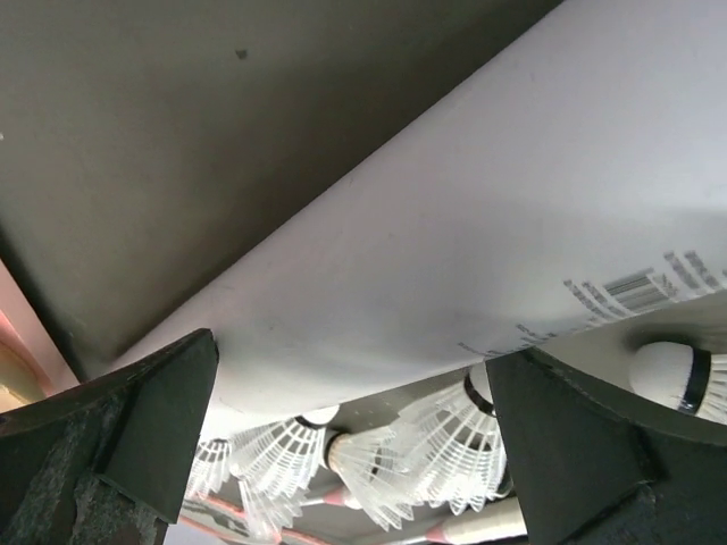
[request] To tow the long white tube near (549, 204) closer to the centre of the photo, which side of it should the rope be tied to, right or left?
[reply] Left
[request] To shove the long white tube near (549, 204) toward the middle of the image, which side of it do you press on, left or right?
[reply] Right
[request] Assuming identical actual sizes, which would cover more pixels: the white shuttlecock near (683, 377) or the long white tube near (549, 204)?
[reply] The long white tube
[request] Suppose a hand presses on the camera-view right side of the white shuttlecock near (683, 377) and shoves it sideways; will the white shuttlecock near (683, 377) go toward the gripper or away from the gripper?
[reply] Toward the gripper
